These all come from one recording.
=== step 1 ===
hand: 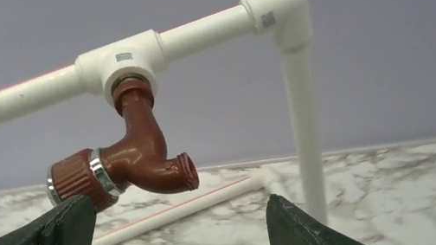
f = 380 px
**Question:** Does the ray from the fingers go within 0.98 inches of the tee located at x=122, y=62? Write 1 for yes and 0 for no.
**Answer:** 0

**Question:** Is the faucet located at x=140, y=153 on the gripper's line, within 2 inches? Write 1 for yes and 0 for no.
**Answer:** 1

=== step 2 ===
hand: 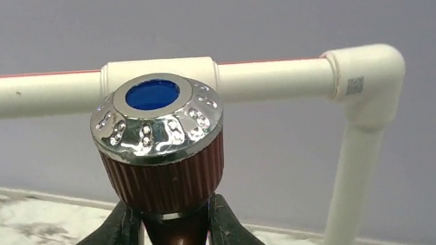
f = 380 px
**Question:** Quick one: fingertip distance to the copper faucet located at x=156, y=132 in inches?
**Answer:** 2.1 inches

